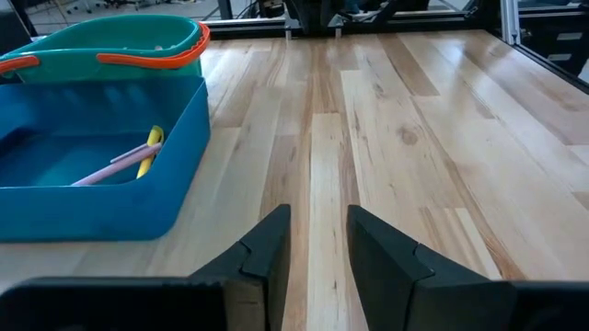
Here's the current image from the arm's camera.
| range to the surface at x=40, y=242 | 245 millimetres |
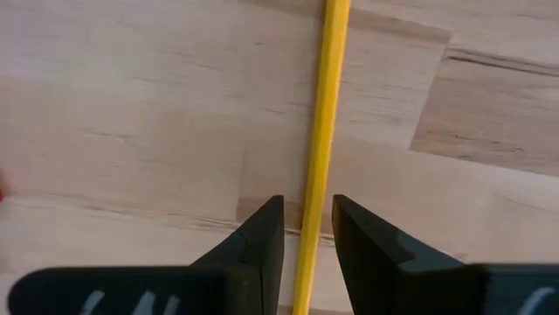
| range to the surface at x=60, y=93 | 99 millimetres |
